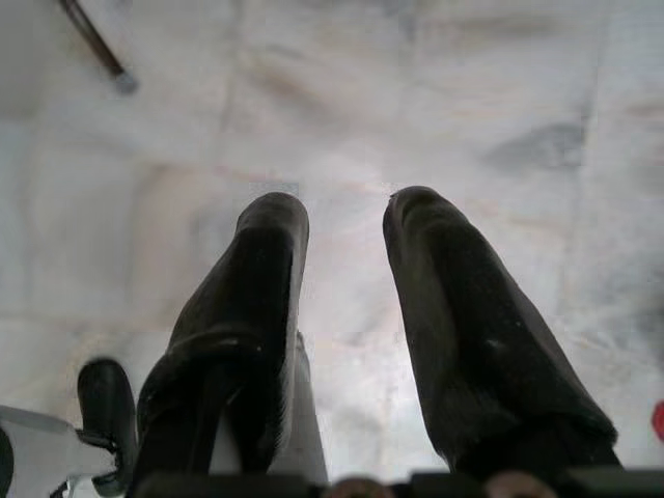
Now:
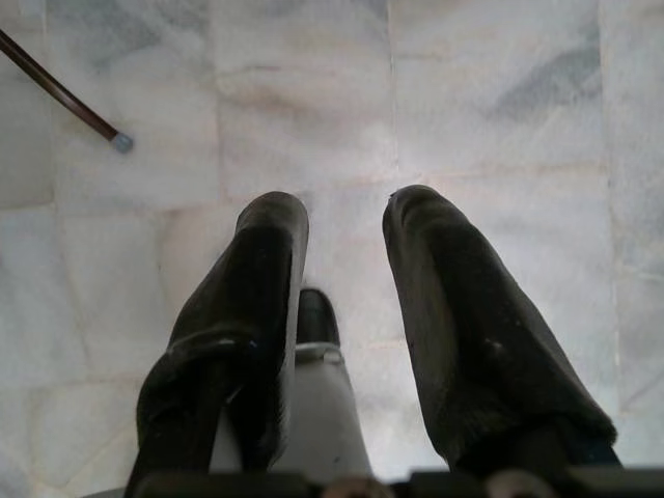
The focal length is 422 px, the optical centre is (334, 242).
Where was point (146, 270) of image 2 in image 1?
[117, 217]
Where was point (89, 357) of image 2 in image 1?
[30, 291]
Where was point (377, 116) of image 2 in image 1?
[382, 131]
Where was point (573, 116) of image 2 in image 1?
[552, 181]
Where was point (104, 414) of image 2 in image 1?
[30, 353]
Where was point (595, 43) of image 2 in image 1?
[583, 123]
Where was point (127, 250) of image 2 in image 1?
[101, 192]
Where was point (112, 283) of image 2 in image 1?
[76, 221]
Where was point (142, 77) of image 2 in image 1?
[164, 24]
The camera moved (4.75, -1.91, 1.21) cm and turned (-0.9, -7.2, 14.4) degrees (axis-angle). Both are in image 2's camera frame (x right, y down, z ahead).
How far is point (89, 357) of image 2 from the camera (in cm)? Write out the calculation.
Same point in image 1: (30, 291)
Lens distortion: small
Corrected for the turn = (30, 291) rotated by (0.9, 7.2, -14.4) degrees = (123, 343)
Parallax in x = 123 − 89 = 34 px
Pixels from centre = 123 − 334 = -211 px
Depth = (focal length × move right − pixels from centre × move ahead) ÷ parallax = (422 × 4.75 − (-211) × 1.21) ÷ 34 = (2004.5 − (-255.31)) ÷ 34 = 2259.81 ÷ 34 = 66.5 cm
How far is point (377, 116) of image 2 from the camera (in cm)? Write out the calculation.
Same point in image 1: (382, 131)
Lens distortion: small
Corrected for the turn = (382, 131) rotated by (0.9, 7.2, -14.4) degrees = (406, 106)
Parallax in x = 406 − 377 = 29 px
Pixels from centre = 406 − 334 = 72 px
Depth = (focal length × move right − pixels from centre × move ahead) ÷ parallax = (422 × 4.75 − 72 × 1.21) ÷ 29 = (2004.5 − 87.12) ÷ 29 = 1917.38 ÷ 29 = 66.1 cm
